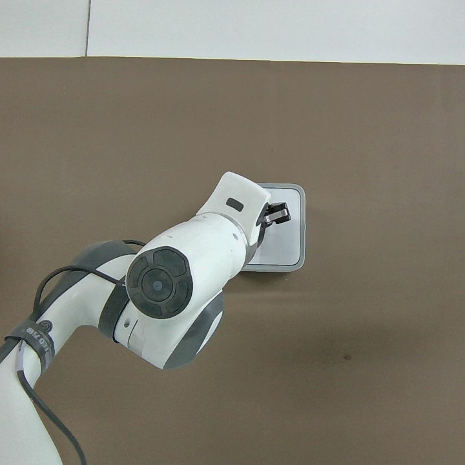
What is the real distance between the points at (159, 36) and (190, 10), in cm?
9.1
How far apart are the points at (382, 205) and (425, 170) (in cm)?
11.6
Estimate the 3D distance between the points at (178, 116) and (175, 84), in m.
0.070
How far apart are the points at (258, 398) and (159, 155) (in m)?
0.514
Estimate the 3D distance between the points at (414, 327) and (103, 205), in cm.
66.0
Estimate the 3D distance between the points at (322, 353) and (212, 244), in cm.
47.3
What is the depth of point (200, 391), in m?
0.841
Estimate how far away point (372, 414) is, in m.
0.836
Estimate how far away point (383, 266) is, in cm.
87.4
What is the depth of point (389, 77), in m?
0.931
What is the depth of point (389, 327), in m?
0.858
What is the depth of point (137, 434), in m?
0.824
